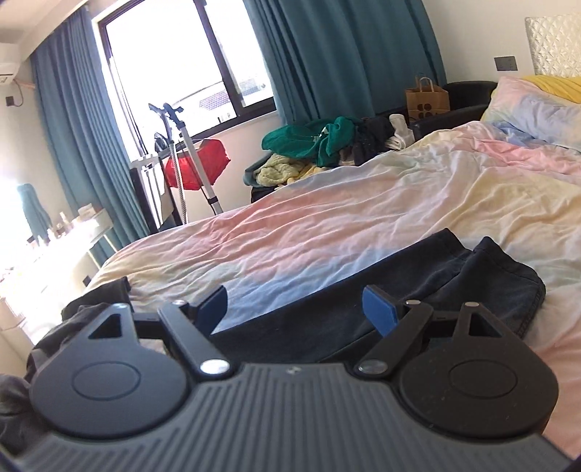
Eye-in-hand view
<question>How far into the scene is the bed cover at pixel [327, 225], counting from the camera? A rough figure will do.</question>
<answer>55 cm</answer>
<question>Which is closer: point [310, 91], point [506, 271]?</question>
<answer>Point [506, 271]</answer>
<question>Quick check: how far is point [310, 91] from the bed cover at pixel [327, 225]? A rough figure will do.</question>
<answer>139 cm</answer>
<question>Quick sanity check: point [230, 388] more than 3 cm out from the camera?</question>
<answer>Yes</answer>
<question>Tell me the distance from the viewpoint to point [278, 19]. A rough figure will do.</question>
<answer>139 cm</answer>
